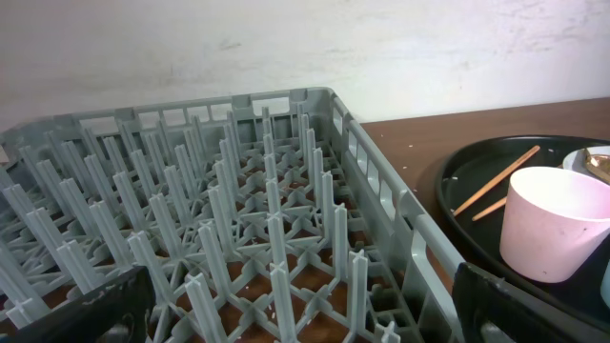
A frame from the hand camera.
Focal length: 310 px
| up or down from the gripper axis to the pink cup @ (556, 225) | down |
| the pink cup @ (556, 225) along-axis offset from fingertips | 12.4 cm |
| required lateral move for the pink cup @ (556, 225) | right |
